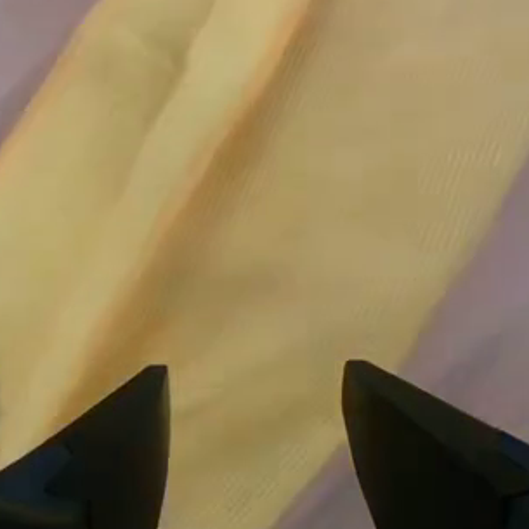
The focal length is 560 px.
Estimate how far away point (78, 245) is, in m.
0.194
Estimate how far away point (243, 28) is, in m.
0.187
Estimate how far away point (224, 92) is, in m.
0.185
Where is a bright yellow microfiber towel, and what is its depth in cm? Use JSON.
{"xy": [221, 222], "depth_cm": 18.8}
